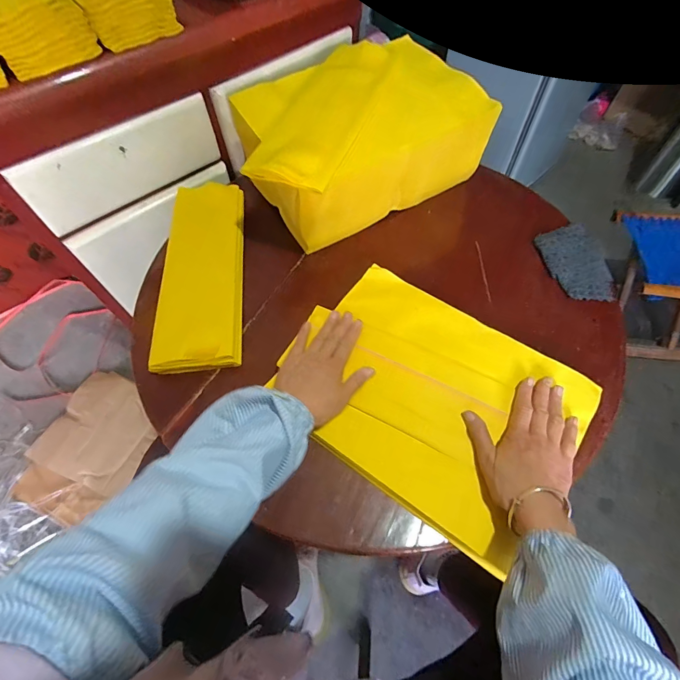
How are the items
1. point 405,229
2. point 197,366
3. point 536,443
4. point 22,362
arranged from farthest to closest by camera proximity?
point 22,362, point 405,229, point 197,366, point 536,443

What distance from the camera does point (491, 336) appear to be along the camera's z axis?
1.741ft

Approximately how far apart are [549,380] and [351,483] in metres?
0.286

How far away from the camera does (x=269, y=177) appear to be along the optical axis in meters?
0.505

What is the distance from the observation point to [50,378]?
42.49 inches

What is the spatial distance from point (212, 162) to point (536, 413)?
2.443 feet

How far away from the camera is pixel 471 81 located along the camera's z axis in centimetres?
61.9

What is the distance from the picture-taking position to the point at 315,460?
0.453 meters

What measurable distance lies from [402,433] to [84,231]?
26.21 inches

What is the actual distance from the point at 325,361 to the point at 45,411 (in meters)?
1.015

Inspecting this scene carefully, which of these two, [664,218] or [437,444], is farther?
[664,218]

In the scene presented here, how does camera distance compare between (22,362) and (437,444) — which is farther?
(22,362)

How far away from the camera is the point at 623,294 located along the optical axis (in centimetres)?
104.5

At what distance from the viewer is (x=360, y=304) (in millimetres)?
552

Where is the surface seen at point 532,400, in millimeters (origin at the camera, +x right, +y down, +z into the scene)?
(241, 76, 469)

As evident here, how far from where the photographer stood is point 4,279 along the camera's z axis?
119.6cm

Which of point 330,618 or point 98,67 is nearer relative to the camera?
point 98,67

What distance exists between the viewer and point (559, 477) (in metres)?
0.409

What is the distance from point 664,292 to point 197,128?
1.073 meters

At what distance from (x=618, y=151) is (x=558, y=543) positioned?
1.977 m

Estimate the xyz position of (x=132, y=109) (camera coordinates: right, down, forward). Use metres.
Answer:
(-0.352, -0.391, 0.633)

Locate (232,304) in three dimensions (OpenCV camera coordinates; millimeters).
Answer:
(-160, -54, 558)

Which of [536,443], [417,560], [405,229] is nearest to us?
[536,443]
